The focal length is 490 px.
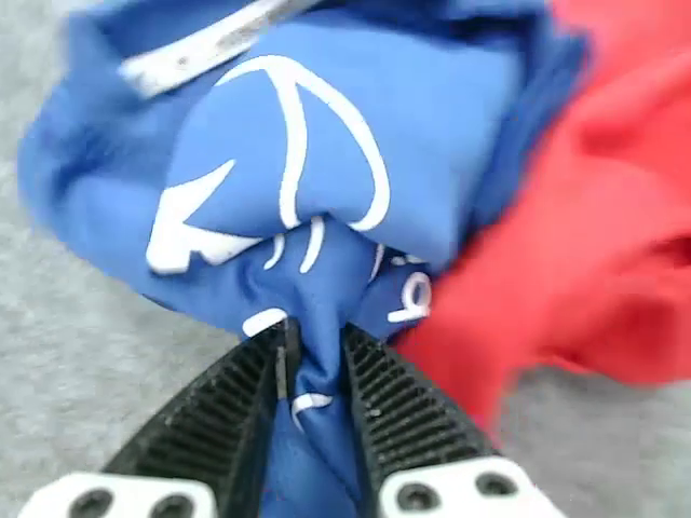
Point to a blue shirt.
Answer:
(325,183)

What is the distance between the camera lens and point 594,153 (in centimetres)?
17.9

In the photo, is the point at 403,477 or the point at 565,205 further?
the point at 565,205

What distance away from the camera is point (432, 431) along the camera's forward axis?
91mm

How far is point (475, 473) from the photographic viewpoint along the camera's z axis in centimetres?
7.7

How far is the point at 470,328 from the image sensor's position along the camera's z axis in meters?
0.153

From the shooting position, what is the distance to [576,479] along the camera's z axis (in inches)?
8.41

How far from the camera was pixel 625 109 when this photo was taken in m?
0.175

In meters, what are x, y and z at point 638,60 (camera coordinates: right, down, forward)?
(0.113, -0.077, 0.187)

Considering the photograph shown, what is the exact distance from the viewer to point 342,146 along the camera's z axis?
0.432 ft

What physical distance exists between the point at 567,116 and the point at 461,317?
0.084 meters

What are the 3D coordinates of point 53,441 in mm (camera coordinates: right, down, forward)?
(-120, 75, 202)

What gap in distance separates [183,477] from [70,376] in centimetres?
14.9

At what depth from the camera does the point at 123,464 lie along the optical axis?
3.17 inches

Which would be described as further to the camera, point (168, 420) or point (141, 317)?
point (141, 317)

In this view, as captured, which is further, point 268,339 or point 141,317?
point 141,317

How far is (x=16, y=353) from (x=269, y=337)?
0.139 meters

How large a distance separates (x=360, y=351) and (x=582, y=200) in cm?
10.0
